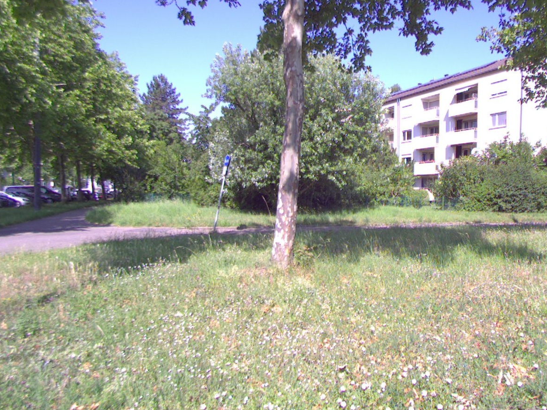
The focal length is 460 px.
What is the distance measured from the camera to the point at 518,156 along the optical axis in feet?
99.4

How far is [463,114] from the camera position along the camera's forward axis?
144ft

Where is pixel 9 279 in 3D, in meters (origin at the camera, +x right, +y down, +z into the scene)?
(-4.00, 1.10, 7.72)

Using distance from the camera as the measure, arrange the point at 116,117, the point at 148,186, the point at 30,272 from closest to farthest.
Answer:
the point at 30,272
the point at 116,117
the point at 148,186

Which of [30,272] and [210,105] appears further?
[210,105]

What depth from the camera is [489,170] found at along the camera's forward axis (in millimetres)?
30621

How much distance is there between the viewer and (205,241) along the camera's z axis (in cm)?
1345

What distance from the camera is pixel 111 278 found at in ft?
22.7

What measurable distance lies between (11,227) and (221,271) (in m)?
16.0

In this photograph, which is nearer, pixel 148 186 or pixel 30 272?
pixel 30 272

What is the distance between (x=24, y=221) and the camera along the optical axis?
76.3 ft

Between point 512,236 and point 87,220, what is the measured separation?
59.9 feet

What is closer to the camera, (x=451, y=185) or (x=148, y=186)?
(x=451, y=185)

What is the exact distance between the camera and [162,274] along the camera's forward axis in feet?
26.0

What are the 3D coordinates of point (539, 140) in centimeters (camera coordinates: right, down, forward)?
(2113, -500, 3448)

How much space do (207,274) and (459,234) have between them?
374 inches

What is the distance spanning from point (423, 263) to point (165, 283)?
4.43m

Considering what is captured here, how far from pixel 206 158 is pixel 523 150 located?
23.0 metres

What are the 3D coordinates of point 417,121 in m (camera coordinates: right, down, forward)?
(15.88, -8.87, 49.29)

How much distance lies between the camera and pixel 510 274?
730cm

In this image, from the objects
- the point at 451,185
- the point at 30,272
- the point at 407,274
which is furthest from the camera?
the point at 451,185

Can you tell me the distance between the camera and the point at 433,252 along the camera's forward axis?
384 inches

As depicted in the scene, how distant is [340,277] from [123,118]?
33241 mm
